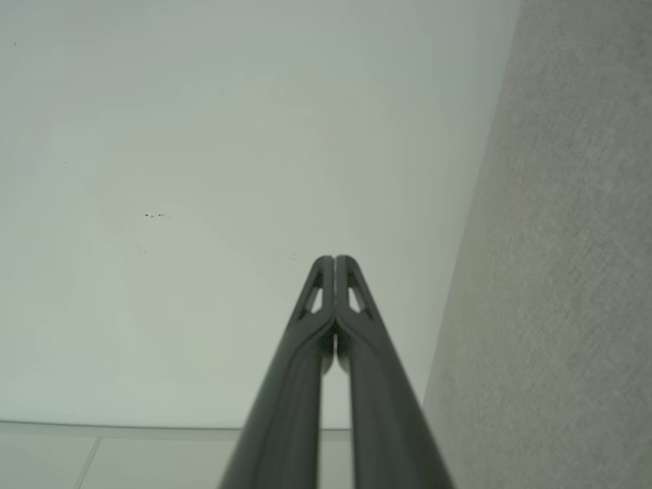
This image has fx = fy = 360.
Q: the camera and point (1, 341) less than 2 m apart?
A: Yep.
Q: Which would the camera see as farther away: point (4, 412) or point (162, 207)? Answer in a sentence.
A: In this photo, of point (4, 412) and point (162, 207), the more distant one is point (4, 412).
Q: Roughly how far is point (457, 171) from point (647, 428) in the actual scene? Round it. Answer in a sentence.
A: Point (457, 171) and point (647, 428) are 0.48 m apart.
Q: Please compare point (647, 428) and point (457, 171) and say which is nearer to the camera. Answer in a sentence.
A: Depth-wise, of point (647, 428) and point (457, 171), the nearer is point (647, 428).
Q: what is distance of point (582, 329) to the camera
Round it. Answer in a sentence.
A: Measured from the camera, point (582, 329) is 0.19 m away.
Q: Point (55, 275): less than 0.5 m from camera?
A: Nope.
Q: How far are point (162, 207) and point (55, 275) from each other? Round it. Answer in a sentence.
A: Point (162, 207) and point (55, 275) sit about 0.31 m from each other.
